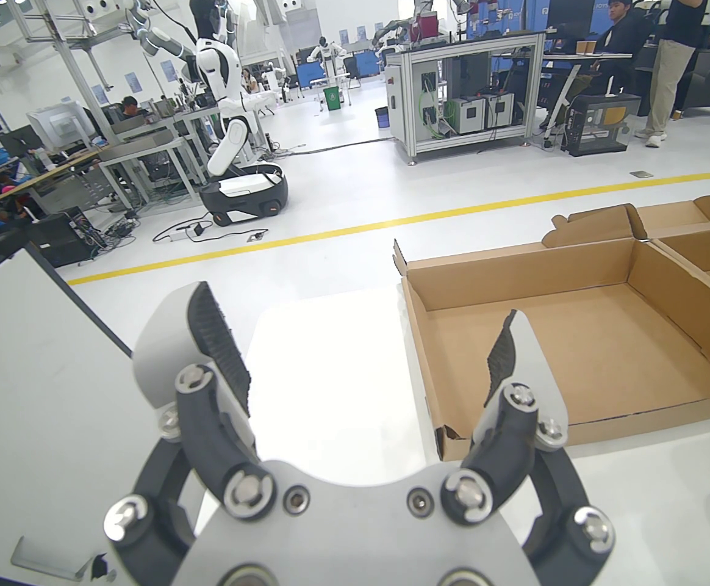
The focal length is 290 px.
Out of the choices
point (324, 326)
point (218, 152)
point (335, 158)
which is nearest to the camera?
point (324, 326)

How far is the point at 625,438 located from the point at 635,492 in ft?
0.15

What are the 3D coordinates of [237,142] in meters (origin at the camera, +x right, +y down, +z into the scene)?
(-0.949, -1.214, 2.344)

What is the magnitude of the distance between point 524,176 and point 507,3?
189.0 cm

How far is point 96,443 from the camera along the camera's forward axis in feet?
1.28

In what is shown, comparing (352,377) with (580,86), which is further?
(580,86)

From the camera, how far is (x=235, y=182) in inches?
96.05

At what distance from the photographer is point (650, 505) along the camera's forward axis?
0.674 ft

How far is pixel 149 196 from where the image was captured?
11.938 feet

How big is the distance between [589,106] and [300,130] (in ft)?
14.16

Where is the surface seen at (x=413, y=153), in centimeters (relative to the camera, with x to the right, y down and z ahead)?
(58.9, -139.2, 290.8)

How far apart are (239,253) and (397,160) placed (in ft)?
6.46

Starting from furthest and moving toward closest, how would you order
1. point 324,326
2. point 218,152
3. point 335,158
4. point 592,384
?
point 335,158 → point 218,152 → point 324,326 → point 592,384

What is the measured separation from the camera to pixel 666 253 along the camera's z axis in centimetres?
32.8

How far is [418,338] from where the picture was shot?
305 mm

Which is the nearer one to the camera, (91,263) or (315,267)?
(315,267)

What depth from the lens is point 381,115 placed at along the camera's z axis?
4.35 m

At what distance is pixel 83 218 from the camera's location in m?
2.59

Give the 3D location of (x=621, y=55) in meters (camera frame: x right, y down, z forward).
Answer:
(2.281, -2.044, 2.239)

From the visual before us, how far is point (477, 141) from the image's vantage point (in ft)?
9.33

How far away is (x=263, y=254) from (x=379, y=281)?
3.098 ft

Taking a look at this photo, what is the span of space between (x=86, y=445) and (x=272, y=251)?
72.51 inches

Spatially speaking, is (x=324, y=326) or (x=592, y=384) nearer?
(x=592, y=384)
